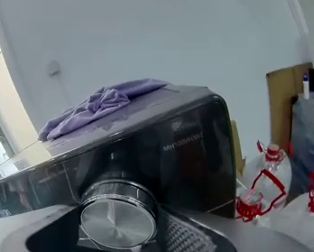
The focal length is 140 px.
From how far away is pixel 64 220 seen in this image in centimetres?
5.6

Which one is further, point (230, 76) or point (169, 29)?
point (230, 76)

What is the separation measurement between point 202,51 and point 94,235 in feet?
2.98

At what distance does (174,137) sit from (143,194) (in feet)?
0.16

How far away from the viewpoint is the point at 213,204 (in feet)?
0.40

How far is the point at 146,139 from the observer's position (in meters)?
0.09

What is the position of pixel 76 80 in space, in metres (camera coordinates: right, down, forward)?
(-0.476, -0.289, 0.716)

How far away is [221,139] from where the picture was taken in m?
0.10

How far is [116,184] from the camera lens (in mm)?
87

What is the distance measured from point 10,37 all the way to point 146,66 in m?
1.03

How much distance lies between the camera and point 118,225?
7.9 cm

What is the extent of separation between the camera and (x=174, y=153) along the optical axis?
100 millimetres

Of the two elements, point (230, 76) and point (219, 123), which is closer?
point (219, 123)

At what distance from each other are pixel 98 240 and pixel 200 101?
142 mm

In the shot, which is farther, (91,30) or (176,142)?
(91,30)

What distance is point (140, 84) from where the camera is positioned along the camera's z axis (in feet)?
1.09

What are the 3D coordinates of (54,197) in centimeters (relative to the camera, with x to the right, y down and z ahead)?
(-8.4, 6.1, 8.4)

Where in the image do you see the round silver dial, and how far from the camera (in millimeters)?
(115,215), 78 millimeters
